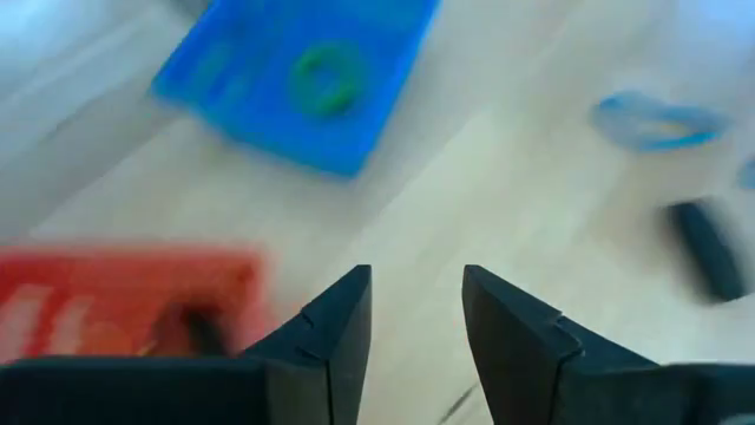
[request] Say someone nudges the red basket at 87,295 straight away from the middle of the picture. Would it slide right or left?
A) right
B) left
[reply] B
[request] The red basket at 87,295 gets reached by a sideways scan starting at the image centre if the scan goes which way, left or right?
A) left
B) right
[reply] A
